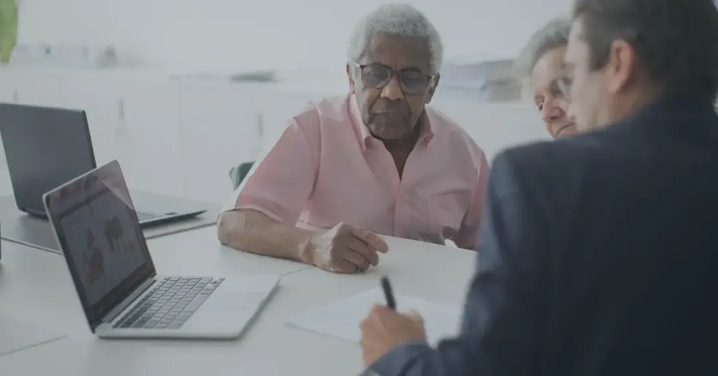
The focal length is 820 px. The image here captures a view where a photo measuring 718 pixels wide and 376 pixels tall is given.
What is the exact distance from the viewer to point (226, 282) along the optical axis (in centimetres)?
163

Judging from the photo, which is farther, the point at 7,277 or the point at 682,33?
the point at 7,277

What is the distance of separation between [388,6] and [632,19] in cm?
129

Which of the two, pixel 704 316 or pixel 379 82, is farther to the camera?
pixel 379 82

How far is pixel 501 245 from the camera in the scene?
32.4 inches

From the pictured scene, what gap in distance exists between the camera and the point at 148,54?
468 cm

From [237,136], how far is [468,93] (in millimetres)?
1260

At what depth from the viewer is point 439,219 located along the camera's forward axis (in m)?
2.22

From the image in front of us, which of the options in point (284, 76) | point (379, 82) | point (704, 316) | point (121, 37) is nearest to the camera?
point (704, 316)

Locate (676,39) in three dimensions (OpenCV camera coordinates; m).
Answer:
(0.35, -0.16, 0.89)

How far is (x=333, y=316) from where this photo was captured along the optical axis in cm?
145

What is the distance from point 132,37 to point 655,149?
4295mm

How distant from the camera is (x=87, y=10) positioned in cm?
497

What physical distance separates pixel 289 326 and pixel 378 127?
0.84 meters

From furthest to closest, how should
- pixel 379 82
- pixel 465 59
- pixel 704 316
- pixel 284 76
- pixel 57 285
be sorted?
pixel 284 76 > pixel 465 59 > pixel 379 82 > pixel 57 285 > pixel 704 316

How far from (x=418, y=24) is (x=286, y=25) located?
6.70 feet

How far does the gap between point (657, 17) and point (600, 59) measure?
0.26 feet

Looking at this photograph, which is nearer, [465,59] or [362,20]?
[362,20]

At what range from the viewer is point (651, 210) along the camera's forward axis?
2.64ft

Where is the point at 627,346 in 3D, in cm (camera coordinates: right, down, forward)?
(27, 16, 81)

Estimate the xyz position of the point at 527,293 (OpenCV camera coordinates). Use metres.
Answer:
(0.17, 0.10, 0.80)

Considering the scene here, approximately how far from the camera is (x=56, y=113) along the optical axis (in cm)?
212

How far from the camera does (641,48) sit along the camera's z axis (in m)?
0.89
